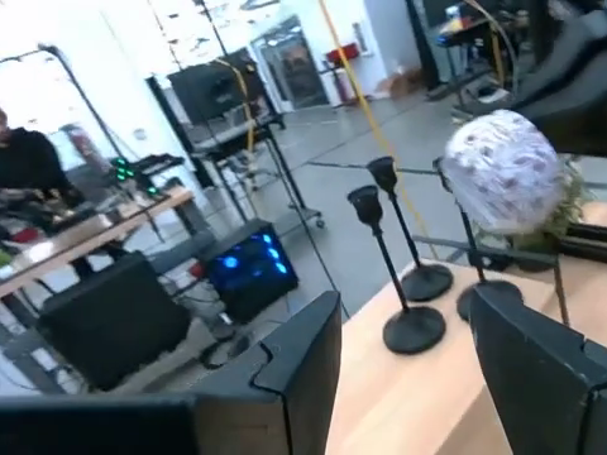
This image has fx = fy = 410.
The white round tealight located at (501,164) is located 109 mm from the end effector's fingertips.
